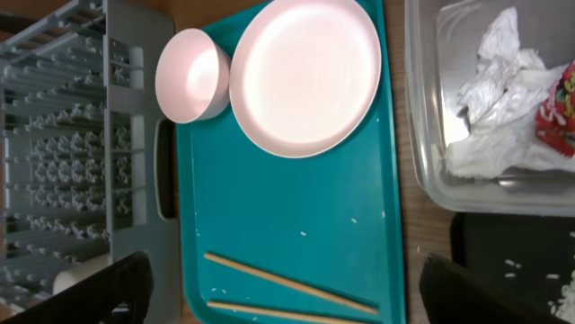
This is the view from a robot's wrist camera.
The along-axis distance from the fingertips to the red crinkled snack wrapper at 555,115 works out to 12 centimetres.
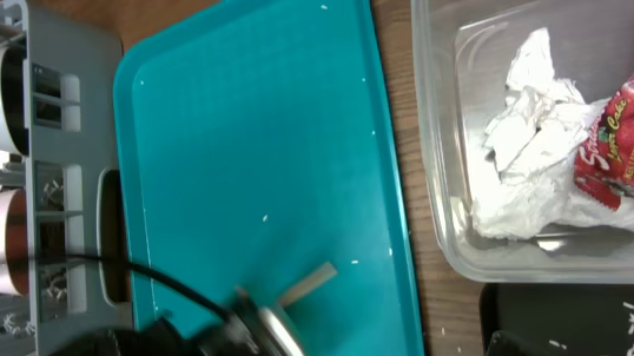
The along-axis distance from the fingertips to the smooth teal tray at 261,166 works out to 27 centimetres.
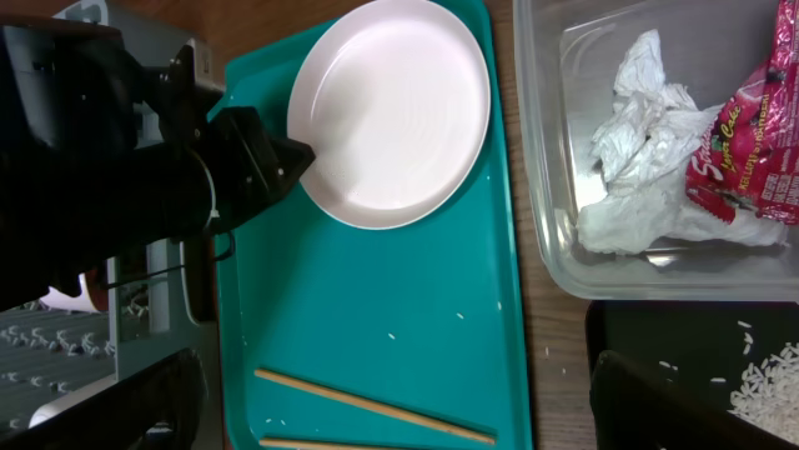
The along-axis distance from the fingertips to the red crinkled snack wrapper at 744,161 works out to 12 centimetres.
